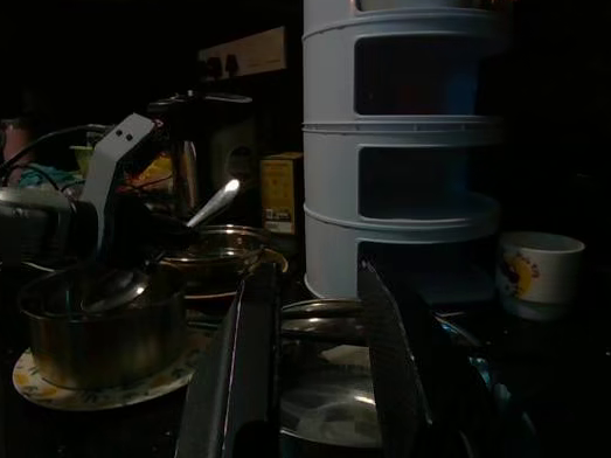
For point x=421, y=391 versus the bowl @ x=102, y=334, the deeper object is the bowl @ x=102, y=334.
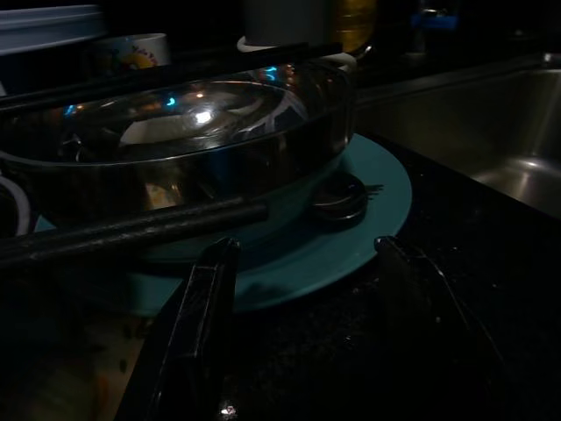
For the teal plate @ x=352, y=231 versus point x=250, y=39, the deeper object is point x=250, y=39.
